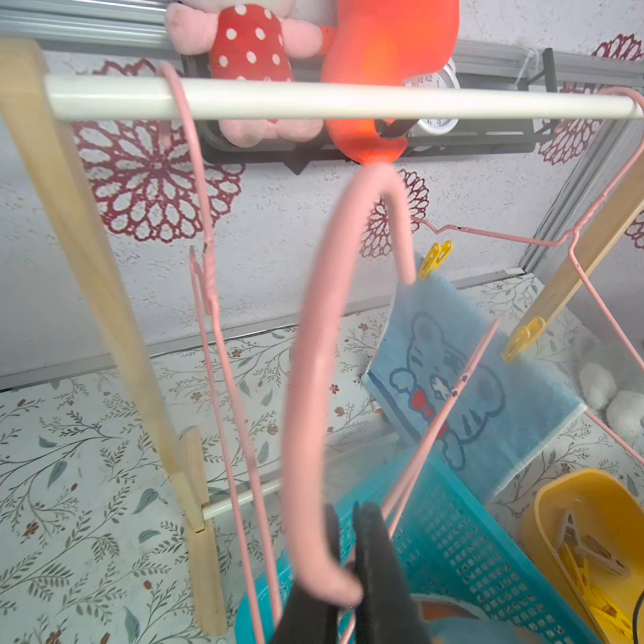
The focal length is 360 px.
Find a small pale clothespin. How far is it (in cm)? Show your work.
Pixel: (526, 336)
Edge pixels: (502, 356), (544, 319)
Size in the image = √((544 - 502)² + (356 - 319)²) = 56 px
Real size ≈ 5.5 cm
Depth = focal length · real size / size in the image = 360 · 5.5 / 56 = 35.4 cm
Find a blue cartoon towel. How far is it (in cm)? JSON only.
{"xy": [515, 405], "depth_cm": 38.3}
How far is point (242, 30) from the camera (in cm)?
29.1
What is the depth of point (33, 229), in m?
0.409
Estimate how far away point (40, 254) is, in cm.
43.0
